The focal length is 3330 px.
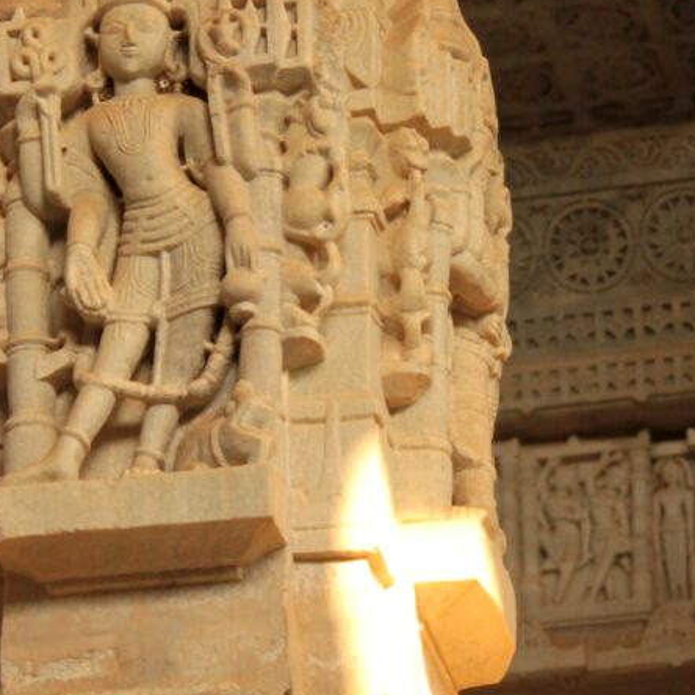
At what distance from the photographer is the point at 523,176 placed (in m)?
13.4

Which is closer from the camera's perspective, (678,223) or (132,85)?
(132,85)

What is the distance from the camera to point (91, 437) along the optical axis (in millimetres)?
7447

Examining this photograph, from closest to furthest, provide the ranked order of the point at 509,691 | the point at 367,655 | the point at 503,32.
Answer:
the point at 367,655 → the point at 509,691 → the point at 503,32

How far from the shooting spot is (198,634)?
7.28 meters

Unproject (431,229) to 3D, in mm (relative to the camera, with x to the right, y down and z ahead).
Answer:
(202, -285, 8021)

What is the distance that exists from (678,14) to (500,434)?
194 inches

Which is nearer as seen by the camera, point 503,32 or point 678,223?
point 678,223

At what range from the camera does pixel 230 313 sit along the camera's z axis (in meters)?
7.50

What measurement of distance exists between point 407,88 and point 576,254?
17.0ft

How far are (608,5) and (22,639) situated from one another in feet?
34.2

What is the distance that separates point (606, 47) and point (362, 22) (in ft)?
31.4

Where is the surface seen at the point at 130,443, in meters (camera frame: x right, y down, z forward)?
(-0.49, 0.22, 7.49)

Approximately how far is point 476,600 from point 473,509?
0.24 meters

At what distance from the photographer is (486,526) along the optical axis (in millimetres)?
7807

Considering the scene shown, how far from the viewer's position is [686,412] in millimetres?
12837

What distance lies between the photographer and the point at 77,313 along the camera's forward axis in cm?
760

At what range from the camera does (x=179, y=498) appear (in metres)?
7.21

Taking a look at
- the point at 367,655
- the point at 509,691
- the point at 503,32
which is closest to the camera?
the point at 367,655

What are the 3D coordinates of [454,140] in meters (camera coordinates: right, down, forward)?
(0.26, -0.51, 8.17)

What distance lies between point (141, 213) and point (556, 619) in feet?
17.1

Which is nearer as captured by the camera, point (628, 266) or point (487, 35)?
point (628, 266)

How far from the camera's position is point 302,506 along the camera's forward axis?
24.6 ft
